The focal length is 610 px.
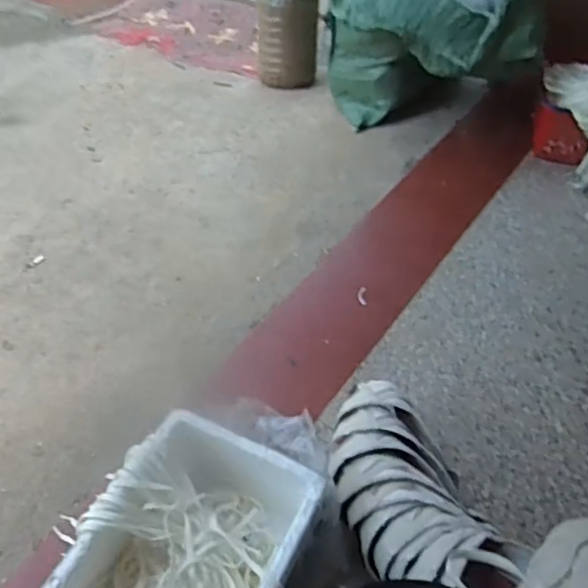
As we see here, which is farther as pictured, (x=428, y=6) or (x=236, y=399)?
(x=428, y=6)

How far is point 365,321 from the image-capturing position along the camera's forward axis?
49.37 inches

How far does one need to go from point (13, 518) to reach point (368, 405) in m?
0.59

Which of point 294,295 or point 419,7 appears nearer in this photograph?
point 294,295

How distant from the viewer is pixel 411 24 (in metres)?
1.62

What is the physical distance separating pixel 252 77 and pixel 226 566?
72.11 inches

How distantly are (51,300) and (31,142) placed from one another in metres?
0.71

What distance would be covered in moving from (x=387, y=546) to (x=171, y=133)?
4.694ft

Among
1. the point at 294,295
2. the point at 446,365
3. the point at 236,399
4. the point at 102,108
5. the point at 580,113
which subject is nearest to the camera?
the point at 236,399

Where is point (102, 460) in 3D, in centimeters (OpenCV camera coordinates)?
(-32.7, 28.4, 102.1)

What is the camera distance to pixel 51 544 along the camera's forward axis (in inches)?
35.91

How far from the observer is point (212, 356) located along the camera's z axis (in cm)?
116.5

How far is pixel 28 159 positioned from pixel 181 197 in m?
0.51

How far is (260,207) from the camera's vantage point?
5.180 ft

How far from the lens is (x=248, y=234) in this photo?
1.49 metres

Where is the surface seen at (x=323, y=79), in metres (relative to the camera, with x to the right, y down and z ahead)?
(0.103, -0.754, 2.201)

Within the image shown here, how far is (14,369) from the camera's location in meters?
1.19

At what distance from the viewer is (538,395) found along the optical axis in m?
1.15

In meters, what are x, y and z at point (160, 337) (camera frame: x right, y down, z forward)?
(-0.268, 0.089, 1.216)

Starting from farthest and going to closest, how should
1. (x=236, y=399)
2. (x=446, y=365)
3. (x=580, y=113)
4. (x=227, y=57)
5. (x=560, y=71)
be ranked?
(x=227, y=57) → (x=560, y=71) → (x=580, y=113) → (x=446, y=365) → (x=236, y=399)

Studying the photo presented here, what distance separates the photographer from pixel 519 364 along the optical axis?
1201 millimetres

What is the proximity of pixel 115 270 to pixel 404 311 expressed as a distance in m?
0.66

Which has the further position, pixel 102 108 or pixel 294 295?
pixel 102 108
